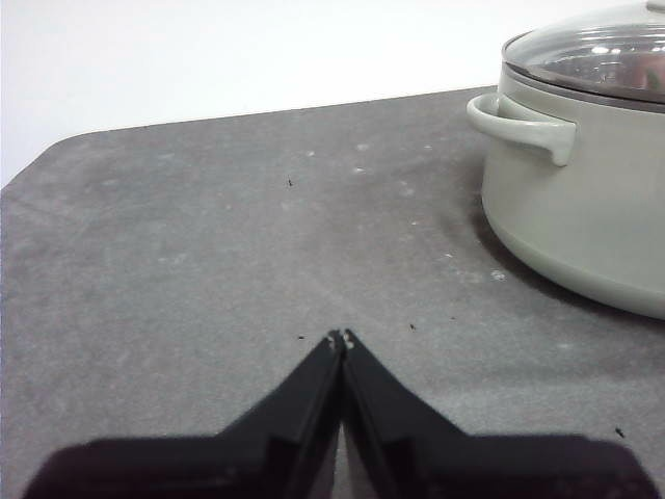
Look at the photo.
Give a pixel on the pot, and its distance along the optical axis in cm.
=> (583,219), 27.3 cm
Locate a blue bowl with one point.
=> No blue bowl in view, so I can't say.
